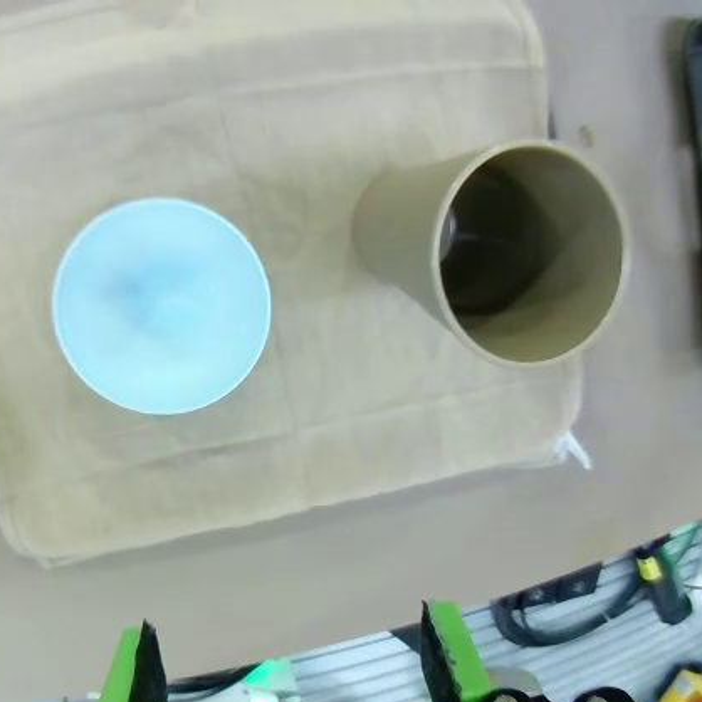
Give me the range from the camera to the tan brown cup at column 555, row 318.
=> 244 mm
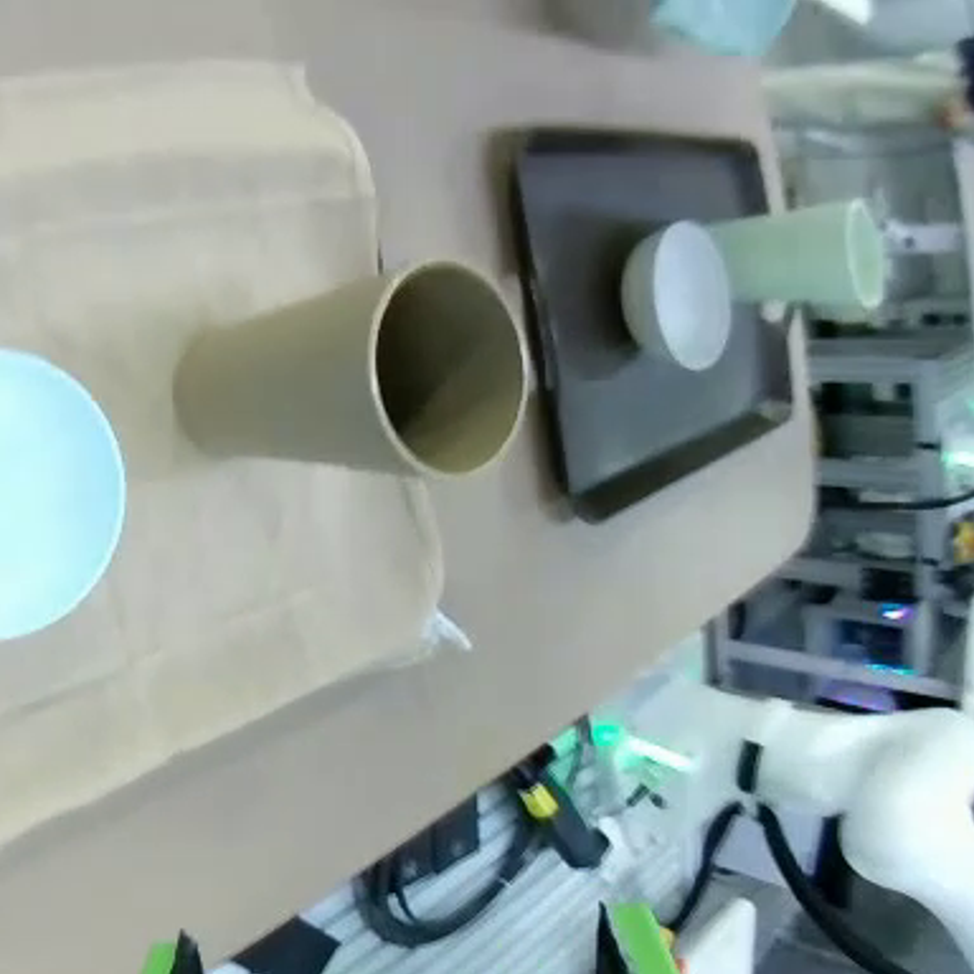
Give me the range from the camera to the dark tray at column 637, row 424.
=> 703 mm
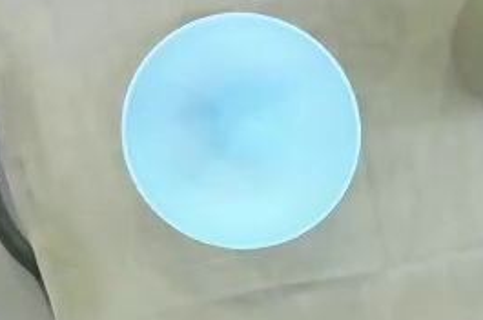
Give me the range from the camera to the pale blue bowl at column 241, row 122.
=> 334 mm
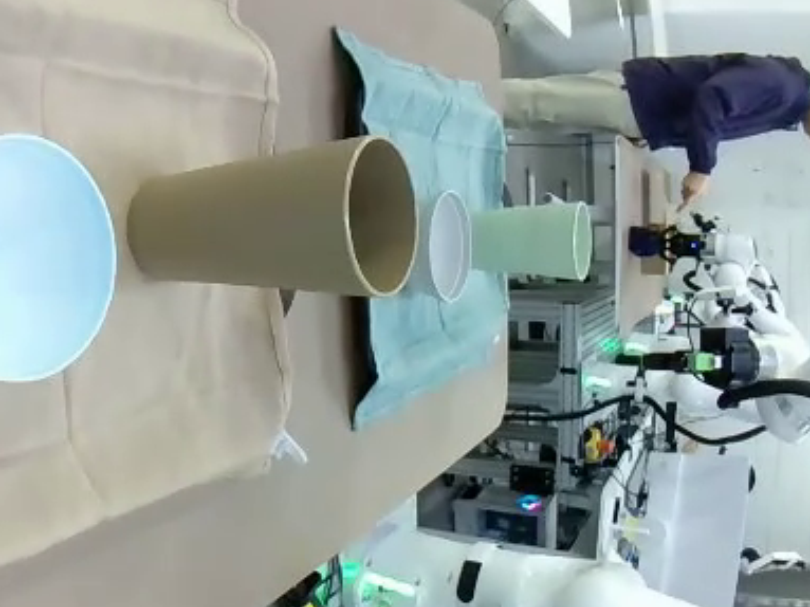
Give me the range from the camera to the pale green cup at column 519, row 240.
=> 820 mm
